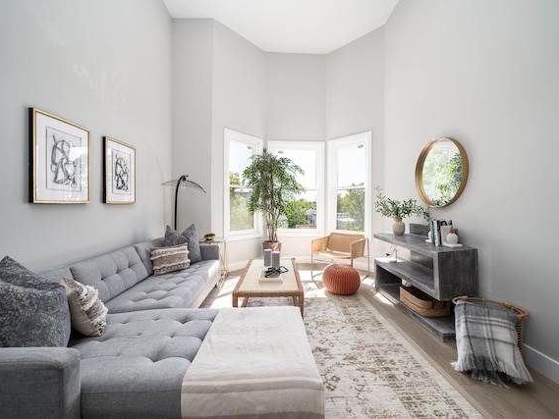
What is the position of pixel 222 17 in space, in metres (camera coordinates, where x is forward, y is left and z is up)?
(4.32, 0.92, 3.14)

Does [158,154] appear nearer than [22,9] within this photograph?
No

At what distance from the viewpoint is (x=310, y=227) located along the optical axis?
5.23 meters

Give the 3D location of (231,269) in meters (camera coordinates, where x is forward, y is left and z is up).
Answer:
(4.64, 0.83, -1.05)

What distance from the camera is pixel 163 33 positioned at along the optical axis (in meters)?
4.03

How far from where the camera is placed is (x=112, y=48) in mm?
2833

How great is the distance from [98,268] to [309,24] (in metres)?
4.64

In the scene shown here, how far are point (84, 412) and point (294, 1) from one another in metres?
4.99

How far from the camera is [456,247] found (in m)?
2.48

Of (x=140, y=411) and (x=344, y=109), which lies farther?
(x=344, y=109)

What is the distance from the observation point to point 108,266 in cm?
229

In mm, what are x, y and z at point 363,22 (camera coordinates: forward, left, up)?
(4301, -1400, 3087)

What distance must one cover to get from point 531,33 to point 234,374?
9.94 feet

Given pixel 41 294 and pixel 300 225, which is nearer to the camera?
pixel 41 294

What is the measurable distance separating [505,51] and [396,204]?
1.91 metres

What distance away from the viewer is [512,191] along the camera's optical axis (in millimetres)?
2076

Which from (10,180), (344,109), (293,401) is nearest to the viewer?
(293,401)

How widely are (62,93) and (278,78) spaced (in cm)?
382

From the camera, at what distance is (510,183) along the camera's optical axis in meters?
2.09

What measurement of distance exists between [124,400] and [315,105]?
510 centimetres

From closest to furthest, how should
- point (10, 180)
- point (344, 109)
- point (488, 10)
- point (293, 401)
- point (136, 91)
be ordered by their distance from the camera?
point (293, 401), point (10, 180), point (488, 10), point (136, 91), point (344, 109)

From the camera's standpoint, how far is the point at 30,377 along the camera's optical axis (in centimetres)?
102

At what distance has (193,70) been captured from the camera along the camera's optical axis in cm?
435
